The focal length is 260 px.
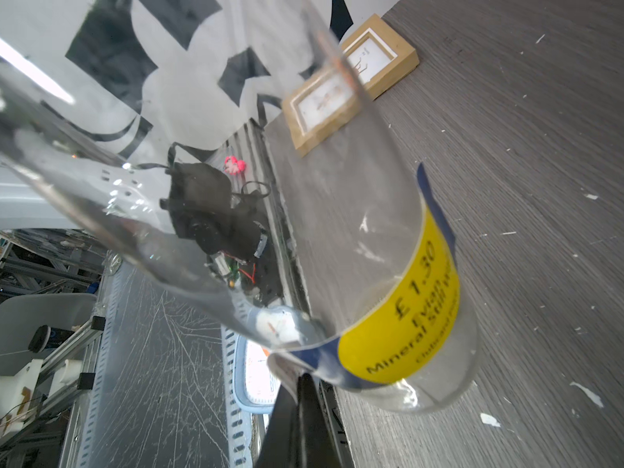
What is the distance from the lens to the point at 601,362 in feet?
0.58

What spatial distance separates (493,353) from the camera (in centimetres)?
20.6

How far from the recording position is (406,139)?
323mm

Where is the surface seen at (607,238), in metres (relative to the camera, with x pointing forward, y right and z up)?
(0.197, 0.210, -0.003)

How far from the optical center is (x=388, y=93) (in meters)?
0.37

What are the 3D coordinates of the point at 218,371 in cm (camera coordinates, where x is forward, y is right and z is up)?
(34.5, -12.6, -17.2)

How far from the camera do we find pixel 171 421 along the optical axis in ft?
1.17

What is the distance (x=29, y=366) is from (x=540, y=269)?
1041 mm

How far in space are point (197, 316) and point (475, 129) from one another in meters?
0.44

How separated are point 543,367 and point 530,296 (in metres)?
0.05

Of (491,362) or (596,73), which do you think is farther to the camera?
(596,73)

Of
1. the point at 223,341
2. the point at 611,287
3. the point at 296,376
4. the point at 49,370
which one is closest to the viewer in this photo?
the point at 296,376

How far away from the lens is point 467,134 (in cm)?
28.3

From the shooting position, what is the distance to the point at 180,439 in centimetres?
33.7

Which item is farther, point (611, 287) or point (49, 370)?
point (49, 370)

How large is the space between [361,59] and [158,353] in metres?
0.55

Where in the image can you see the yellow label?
[405, 323]

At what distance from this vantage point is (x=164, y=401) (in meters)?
0.38
